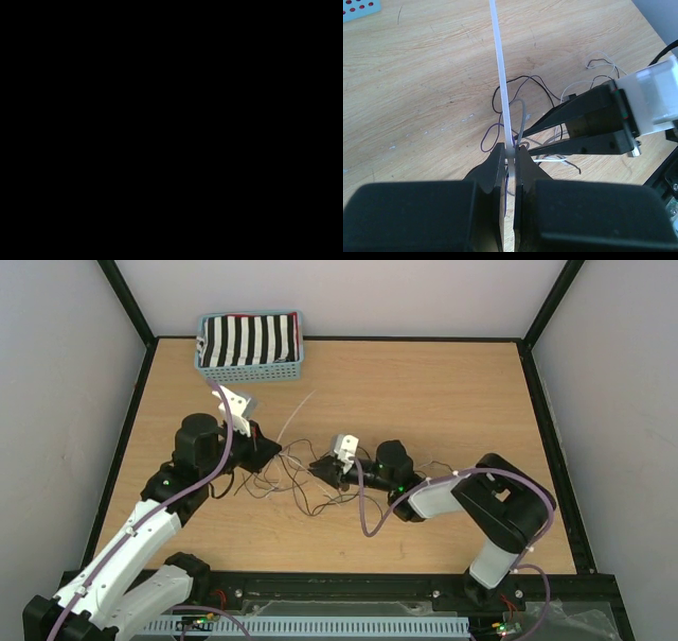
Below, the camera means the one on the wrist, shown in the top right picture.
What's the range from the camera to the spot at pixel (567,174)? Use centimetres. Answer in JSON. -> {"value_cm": 38.0}
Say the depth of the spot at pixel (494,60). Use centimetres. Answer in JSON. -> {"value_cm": 40.7}
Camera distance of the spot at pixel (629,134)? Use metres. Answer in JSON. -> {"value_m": 0.194}
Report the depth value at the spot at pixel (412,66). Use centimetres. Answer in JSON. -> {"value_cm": 35.3}
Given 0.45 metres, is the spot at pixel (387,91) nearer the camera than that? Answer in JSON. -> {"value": true}
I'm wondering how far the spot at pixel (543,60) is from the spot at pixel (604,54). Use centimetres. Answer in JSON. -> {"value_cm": 18.1}
